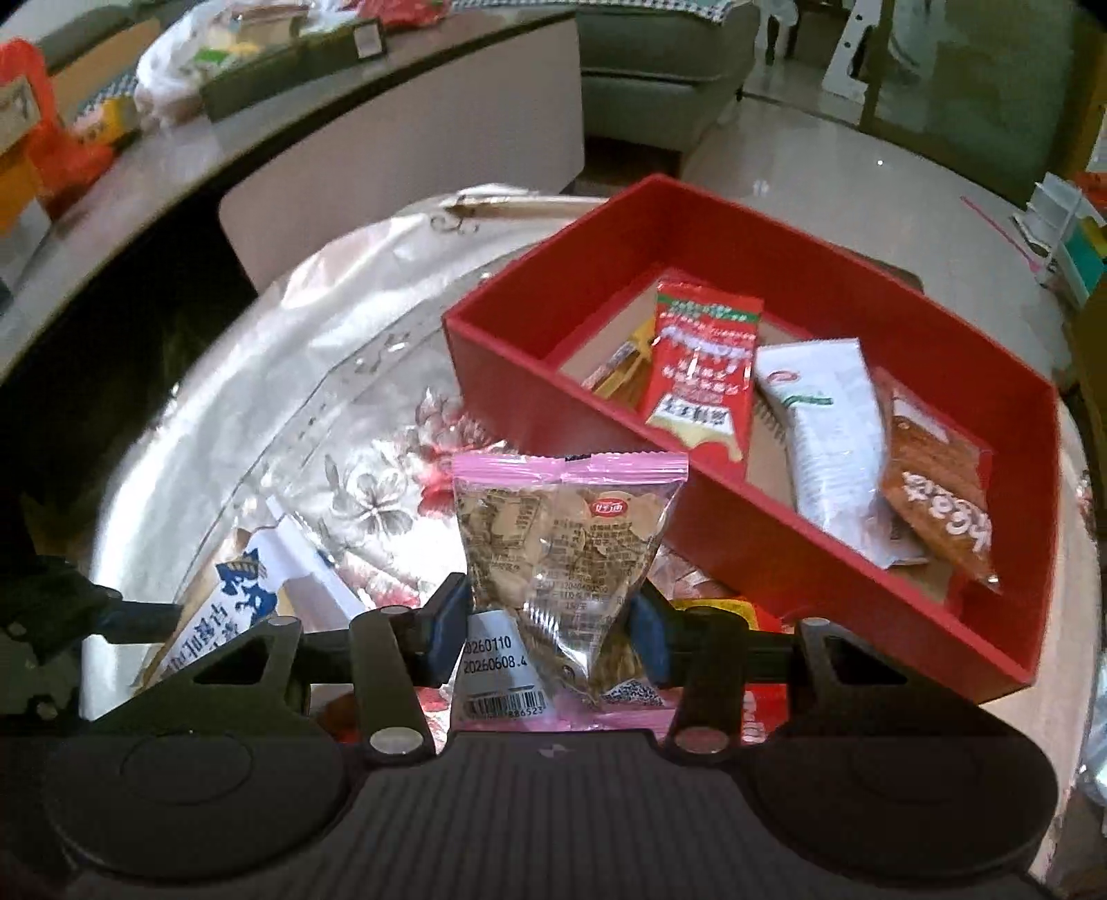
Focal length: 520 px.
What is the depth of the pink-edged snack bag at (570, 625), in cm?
14.2
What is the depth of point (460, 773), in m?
0.050
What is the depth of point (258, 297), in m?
0.332
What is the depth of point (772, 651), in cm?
8.4
